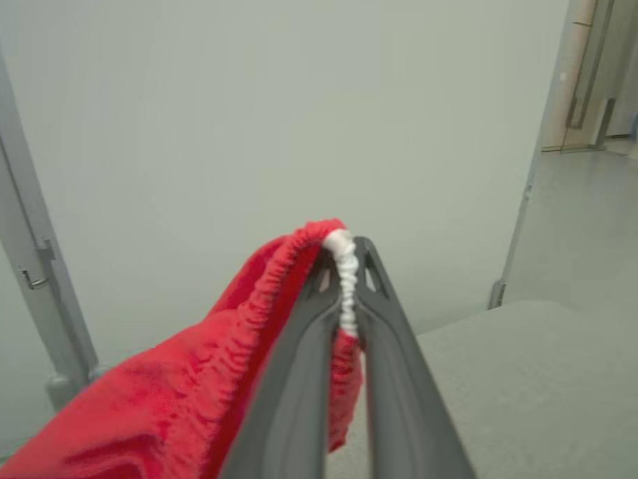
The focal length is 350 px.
[request] Taking 20 inches as the threshold, is pixel (490,288) beyond it from the camera?
(A) No (B) Yes
[reply] (B)
[request] How far does pixel (625,40) lie from the point of view of this shot?
(A) 67.9 inches (B) 40.8 inches (C) 113.0 inches
[reply] (C)
[request] Between pixel (126,67) and pixel (447,242), what's closest to the camera?
(A) pixel (447,242) (B) pixel (126,67)
[reply] (B)
[request] What's the range from the camera to pixel (133,79)?
(A) 36.1 inches (B) 17.6 inches (C) 4.2 inches (D) 8.6 inches
[reply] (B)
[request] which is nearer, pixel (154,67) or pixel (471,195)
(A) pixel (154,67) (B) pixel (471,195)
[reply] (A)
[request] how far apart pixel (133,79) and pixel (447,242)
(A) 6.9 inches (B) 13.3 inches (C) 25.6 inches
[reply] (C)
